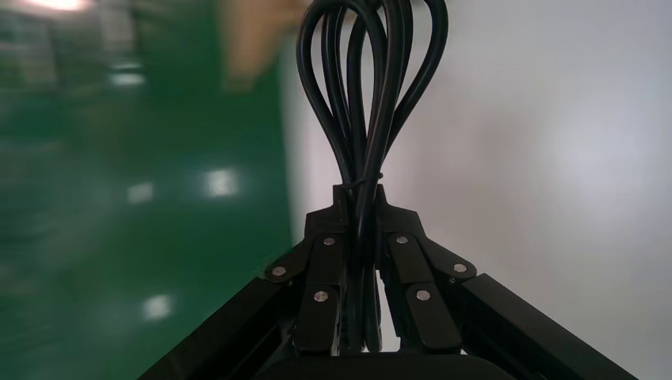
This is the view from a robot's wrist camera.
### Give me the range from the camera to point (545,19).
292 millimeters

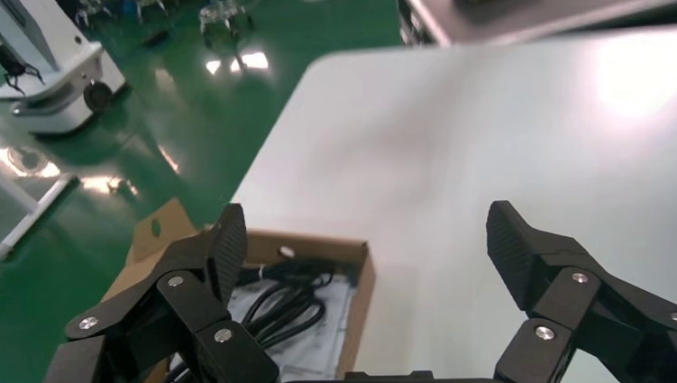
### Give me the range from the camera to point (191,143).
1952 millimeters

